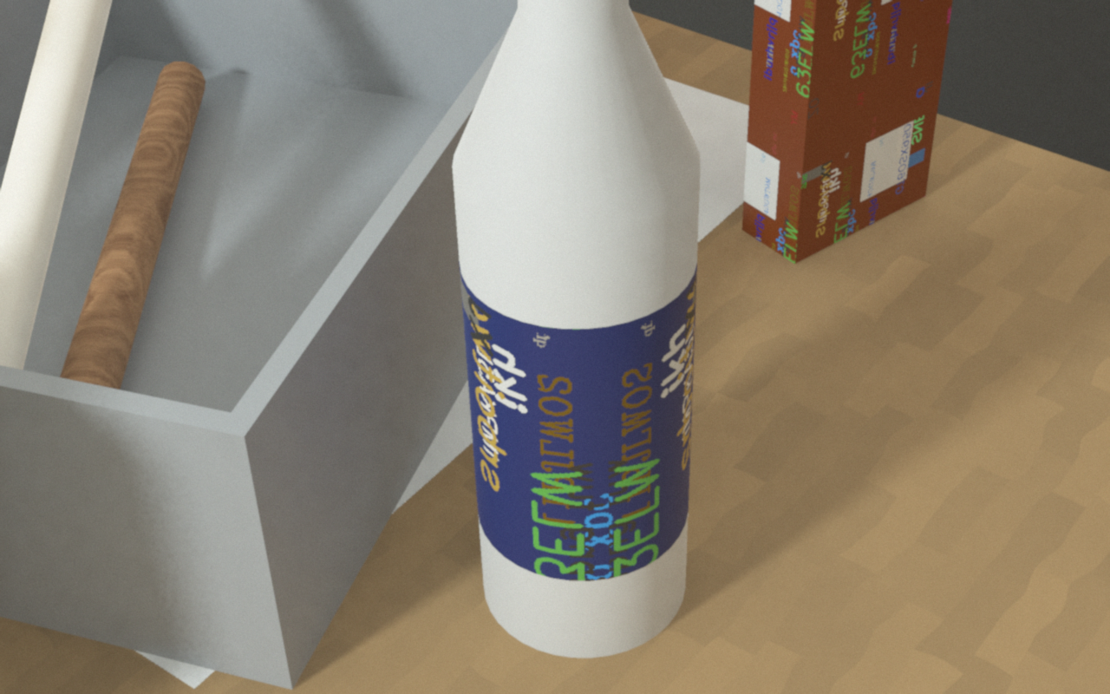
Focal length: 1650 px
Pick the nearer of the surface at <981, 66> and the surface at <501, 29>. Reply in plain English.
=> From the camera's viewpoint, the closer of the surface at <981, 66> and the surface at <501, 29> is the surface at <501, 29>.
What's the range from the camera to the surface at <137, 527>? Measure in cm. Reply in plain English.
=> The camera sees the surface at <137, 527> at a depth of 55.5 centimetres.
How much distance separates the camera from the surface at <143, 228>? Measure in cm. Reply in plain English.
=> Judging by eye, the surface at <143, 228> is 76.7 centimetres from the camera.
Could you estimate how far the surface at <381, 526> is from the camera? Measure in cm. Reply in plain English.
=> In this image, the depth of the surface at <381, 526> is roughly 64.4 centimetres.
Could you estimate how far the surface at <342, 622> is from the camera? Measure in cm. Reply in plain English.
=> The z-distance from the camera to the surface at <342, 622> is 60.9 centimetres.
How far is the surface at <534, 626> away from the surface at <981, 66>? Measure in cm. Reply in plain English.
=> From the surface at <534, 626> to the surface at <981, 66> it is 189.2 centimetres.
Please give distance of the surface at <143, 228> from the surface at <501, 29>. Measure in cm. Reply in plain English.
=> The vector from the surface at <143, 228> to the surface at <501, 29> has a length of 21.6 centimetres.
